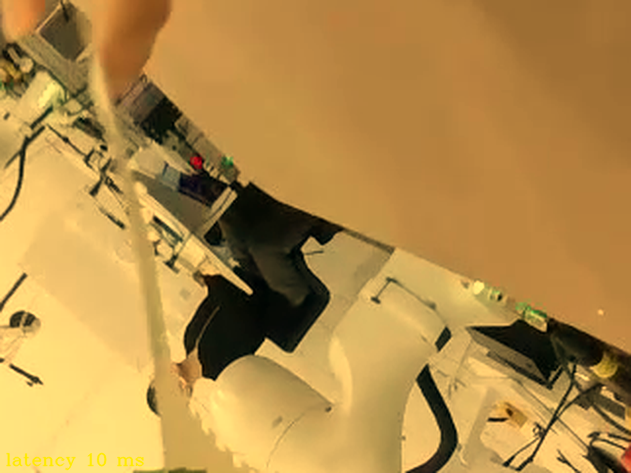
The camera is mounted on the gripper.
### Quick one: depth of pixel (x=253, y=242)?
2759 mm.

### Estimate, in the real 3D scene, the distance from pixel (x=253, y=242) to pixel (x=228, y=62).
2229 mm.

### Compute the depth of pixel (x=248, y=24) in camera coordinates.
457 mm.

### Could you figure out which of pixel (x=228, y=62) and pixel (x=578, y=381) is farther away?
Pixel (x=578, y=381).

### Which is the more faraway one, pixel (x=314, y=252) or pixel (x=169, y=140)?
Pixel (x=314, y=252).

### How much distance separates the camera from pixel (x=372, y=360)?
755 mm.

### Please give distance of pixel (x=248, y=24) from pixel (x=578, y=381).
750 mm.

